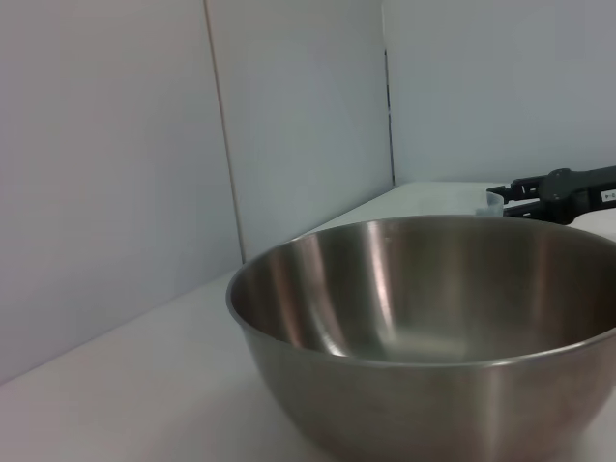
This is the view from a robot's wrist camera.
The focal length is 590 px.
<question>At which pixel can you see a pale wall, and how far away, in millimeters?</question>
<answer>column 113, row 172, 503 mm</answer>
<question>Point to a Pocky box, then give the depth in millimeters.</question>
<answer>I can't find the Pocky box in this picture.</answer>
